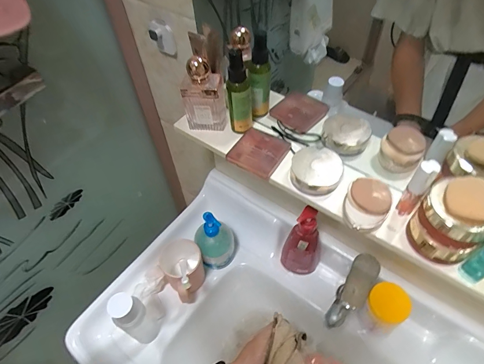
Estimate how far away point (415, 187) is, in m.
0.409
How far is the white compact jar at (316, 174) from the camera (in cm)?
49.6
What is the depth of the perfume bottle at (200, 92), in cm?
53.8
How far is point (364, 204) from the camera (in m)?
0.414
